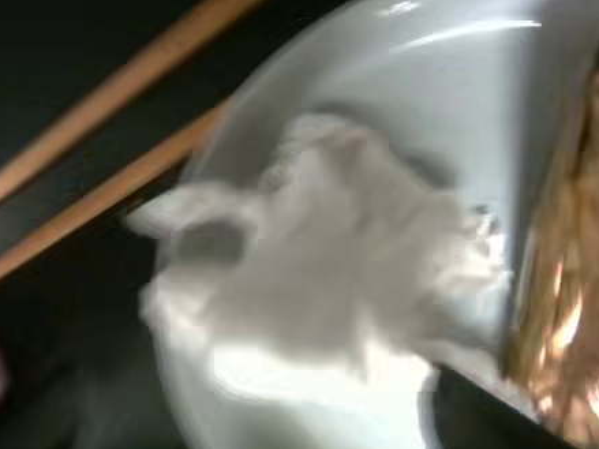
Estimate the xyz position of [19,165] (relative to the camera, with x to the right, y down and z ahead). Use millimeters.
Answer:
(-101, -21, 150)

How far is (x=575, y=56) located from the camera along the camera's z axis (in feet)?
0.371

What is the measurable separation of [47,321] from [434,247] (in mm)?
145

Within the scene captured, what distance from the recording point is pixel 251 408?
149 mm

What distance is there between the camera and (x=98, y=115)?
0.465 feet

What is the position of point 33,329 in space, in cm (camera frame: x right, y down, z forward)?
(-10.6, 4.2, 16.6)

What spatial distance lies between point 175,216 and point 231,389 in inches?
2.42

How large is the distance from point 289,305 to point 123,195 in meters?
0.068

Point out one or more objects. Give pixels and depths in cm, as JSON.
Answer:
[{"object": "plate", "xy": [435, 59], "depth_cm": 11.8}, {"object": "napkin", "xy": [326, 265], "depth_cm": 13.9}]

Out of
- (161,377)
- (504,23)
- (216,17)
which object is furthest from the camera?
(161,377)

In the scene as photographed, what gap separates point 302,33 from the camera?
0.129 metres

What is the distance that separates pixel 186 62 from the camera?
0.136m

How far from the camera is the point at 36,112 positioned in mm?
147

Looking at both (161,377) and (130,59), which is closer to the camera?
(130,59)

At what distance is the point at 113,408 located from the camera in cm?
16.8

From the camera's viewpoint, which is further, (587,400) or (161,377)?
(161,377)

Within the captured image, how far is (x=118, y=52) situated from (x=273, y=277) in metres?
0.089

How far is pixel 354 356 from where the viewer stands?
144mm
